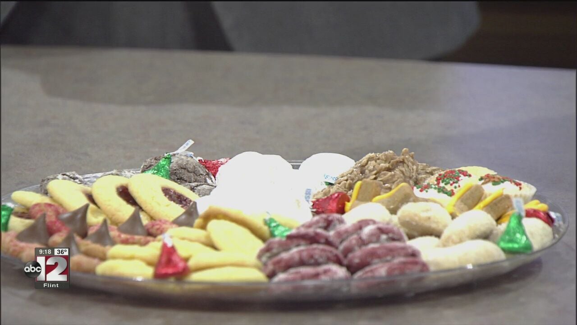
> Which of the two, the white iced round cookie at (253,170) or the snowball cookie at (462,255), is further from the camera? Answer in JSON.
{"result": "white iced round cookie"}
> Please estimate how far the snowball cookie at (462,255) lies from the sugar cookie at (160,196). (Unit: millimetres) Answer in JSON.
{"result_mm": 229}
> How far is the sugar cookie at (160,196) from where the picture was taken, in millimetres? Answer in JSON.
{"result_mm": 792}
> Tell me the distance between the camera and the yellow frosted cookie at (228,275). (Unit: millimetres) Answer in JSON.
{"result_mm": 665}
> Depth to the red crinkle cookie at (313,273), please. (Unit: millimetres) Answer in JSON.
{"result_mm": 664}
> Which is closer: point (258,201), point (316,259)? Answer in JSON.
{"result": "point (316,259)"}
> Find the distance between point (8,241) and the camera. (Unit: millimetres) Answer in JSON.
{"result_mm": 712}
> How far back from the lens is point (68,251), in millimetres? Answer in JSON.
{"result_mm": 697}
